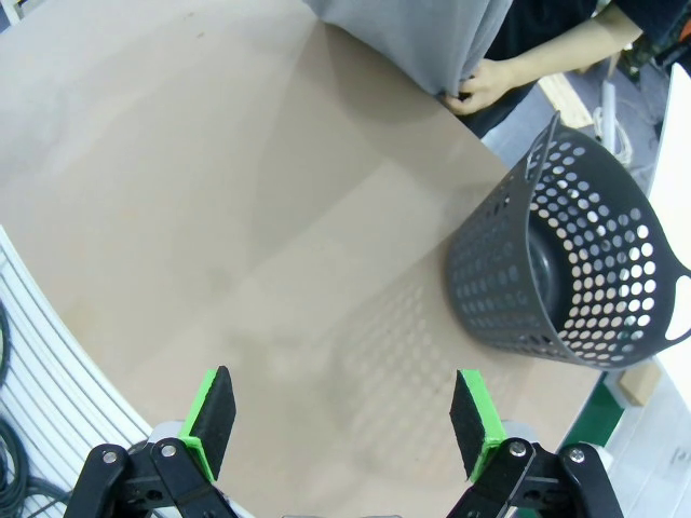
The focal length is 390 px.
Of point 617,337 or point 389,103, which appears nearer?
point 617,337

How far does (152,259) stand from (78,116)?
255mm

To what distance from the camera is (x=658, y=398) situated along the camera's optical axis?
122.5 cm

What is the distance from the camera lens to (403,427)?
0.439 metres

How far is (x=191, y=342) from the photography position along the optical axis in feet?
1.341

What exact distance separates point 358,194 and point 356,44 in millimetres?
264

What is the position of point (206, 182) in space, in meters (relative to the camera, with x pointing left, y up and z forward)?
(0.170, 0.105, 0.450)

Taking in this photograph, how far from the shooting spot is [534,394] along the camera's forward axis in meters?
0.485

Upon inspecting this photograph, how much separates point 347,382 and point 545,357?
0.224m

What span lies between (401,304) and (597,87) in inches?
106.31

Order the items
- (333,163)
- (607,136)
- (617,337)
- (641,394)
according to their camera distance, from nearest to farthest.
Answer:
(617,337) → (333,163) → (641,394) → (607,136)

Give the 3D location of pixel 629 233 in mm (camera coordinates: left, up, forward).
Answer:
(-366, 45, 409)

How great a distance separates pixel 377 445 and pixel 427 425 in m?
0.066

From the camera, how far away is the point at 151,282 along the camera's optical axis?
1.352 feet

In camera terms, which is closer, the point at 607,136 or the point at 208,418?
the point at 208,418

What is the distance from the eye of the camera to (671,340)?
293 mm

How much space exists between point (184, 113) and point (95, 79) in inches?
6.78

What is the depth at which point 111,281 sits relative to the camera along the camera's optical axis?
0.401 m

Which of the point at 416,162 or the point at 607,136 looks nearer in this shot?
the point at 416,162

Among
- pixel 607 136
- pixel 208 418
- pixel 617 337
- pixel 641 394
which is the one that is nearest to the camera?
pixel 208 418

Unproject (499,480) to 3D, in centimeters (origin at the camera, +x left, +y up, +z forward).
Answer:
(-3.7, -5.1, 7.9)

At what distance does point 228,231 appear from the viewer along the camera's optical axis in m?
0.444

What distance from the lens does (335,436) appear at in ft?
1.381
